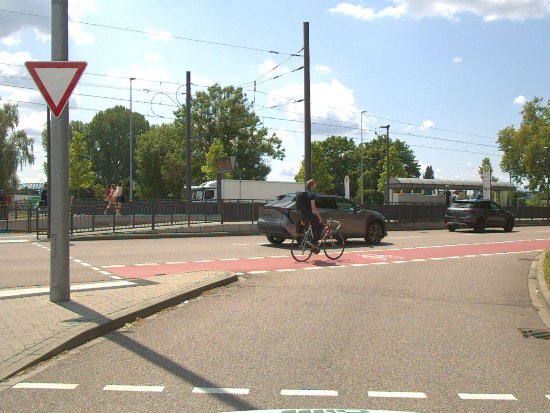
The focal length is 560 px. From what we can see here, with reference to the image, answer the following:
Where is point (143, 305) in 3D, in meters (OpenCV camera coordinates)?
(-1.77, 1.27, 7.57)

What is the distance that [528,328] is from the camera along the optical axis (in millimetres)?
6765

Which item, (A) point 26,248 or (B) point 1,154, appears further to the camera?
(B) point 1,154

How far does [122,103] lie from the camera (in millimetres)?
7907

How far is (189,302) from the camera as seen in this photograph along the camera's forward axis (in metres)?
8.33

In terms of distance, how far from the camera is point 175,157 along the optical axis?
69604mm

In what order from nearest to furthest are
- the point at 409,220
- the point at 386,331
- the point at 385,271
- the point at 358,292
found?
1. the point at 386,331
2. the point at 358,292
3. the point at 385,271
4. the point at 409,220

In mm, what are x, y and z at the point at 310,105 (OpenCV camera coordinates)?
(1594, -4335, 24872)

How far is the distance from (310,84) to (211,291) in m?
17.4

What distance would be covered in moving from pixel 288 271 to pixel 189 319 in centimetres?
473

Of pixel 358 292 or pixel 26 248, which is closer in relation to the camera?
pixel 358 292

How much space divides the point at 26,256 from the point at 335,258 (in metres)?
7.60

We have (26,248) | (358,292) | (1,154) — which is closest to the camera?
(358,292)

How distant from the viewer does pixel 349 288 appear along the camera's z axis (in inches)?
379

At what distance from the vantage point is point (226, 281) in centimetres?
986

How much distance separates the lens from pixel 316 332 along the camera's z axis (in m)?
6.67

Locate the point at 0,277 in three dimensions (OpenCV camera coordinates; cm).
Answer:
(-499, 123, 1032)

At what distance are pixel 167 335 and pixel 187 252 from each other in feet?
29.2

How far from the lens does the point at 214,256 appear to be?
571 inches

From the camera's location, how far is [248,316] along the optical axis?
294 inches

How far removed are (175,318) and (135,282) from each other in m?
2.87

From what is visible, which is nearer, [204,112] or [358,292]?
[358,292]

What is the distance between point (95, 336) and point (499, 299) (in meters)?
6.25
